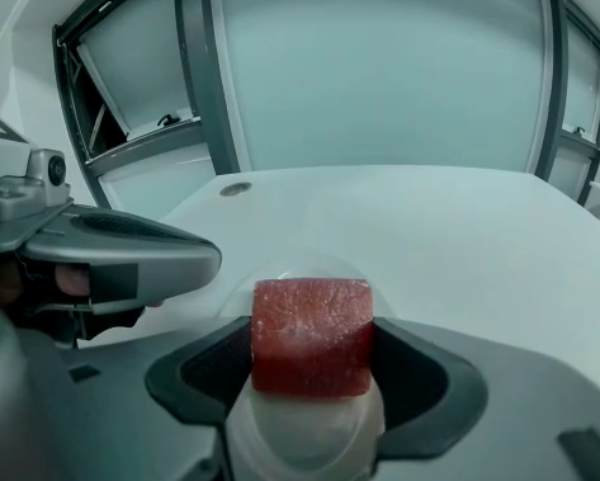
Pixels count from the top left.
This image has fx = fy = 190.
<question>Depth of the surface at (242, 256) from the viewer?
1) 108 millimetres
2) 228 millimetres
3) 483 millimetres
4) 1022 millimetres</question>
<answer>2</answer>
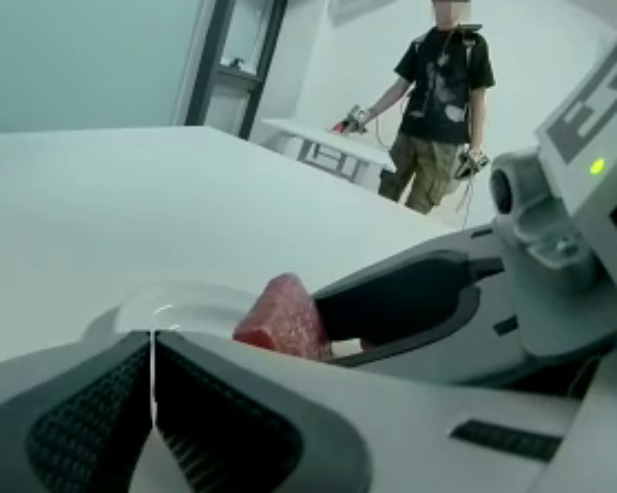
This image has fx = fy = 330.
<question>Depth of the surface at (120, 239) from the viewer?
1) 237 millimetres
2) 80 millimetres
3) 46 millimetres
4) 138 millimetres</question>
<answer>1</answer>
